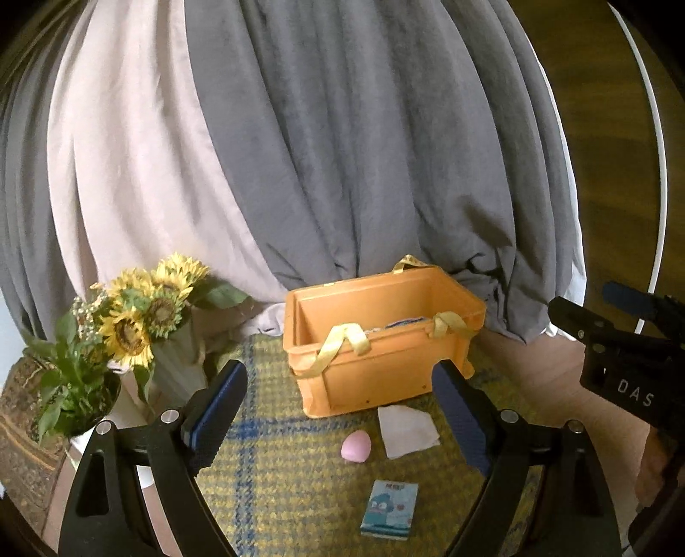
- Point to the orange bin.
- (377, 343)
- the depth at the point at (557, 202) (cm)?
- 33.2 centimetres
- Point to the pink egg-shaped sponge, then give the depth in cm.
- (356, 446), 29.2 centimetres
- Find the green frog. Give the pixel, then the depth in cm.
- I don't see a green frog.
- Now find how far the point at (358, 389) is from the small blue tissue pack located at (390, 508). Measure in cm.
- 18.6 centimetres
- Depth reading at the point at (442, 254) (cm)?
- 55.0 centimetres
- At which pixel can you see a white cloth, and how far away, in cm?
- (407, 431), 31.8 centimetres
